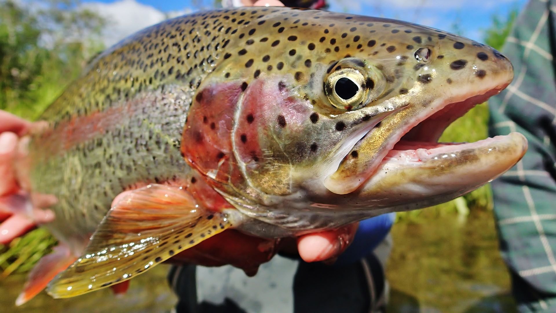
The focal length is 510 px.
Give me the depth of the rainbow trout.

Around 29.4cm

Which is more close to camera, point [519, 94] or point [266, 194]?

Point [266, 194]

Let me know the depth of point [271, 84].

Around 29.3cm

